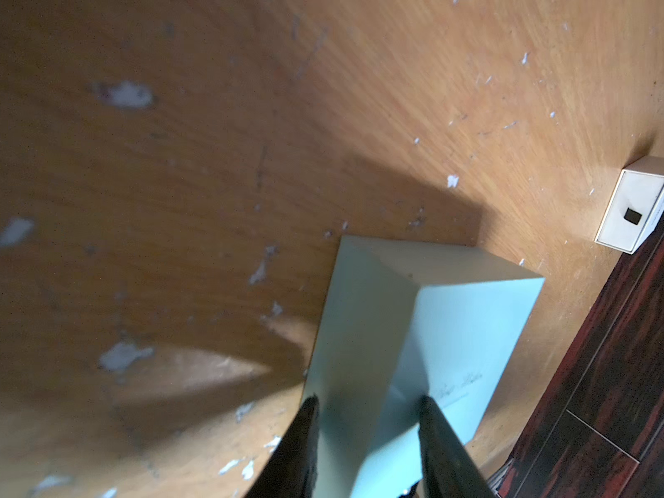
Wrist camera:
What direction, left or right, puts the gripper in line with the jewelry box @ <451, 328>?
Right
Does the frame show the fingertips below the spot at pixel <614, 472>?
No
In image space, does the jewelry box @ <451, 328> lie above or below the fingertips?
Above
